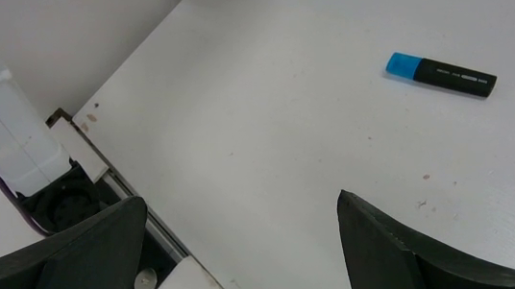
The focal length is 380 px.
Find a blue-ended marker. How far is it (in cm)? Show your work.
Location: (420, 69)
Opposite edges: (388, 62), (493, 87)
Apparent span = √((493 - 388)² + (87 - 62)²) = 108 px
True span ≈ 10.4 cm
Depth = focal length · true span / apparent span = 380 · 10.4 / 108 = 36.6 cm
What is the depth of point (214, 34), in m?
0.596
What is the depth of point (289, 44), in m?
0.514
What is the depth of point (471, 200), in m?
0.328
